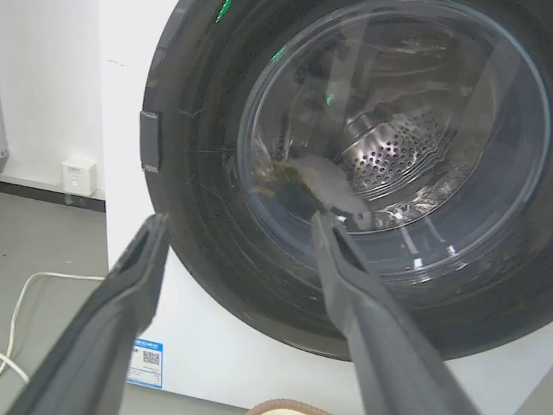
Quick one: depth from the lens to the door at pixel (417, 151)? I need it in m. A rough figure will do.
0.41 meters
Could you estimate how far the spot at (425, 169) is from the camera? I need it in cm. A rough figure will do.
42 centimeters
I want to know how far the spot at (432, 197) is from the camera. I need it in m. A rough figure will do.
0.43 meters
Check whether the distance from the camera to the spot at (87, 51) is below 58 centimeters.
Nope
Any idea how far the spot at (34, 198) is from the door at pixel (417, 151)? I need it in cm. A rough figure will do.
118 centimeters
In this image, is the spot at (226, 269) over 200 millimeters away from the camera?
Yep
